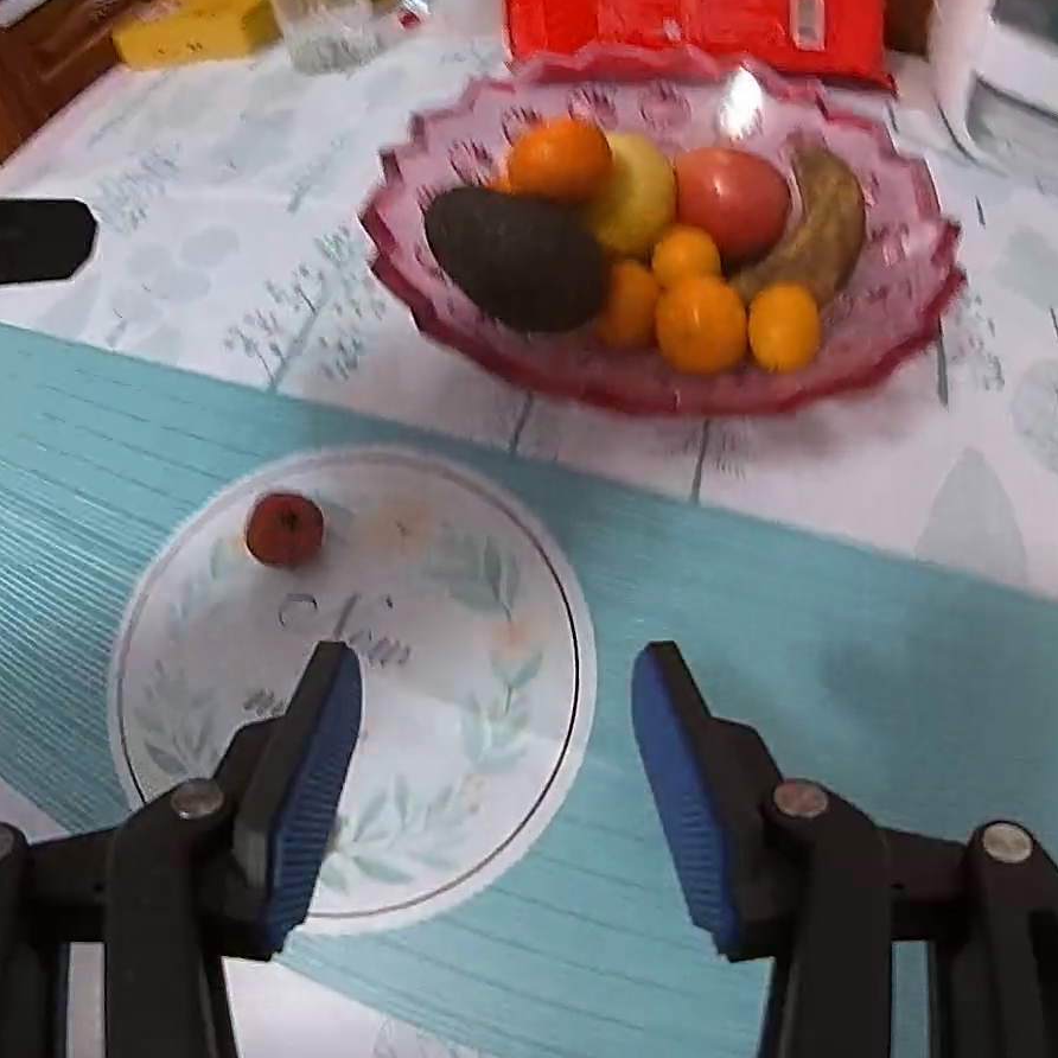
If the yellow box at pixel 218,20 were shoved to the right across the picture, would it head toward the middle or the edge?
the middle
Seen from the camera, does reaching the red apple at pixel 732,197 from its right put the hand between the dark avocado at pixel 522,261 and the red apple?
no
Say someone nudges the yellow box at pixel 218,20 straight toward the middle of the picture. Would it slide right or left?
right
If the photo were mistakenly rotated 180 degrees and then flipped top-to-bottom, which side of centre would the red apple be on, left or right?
left
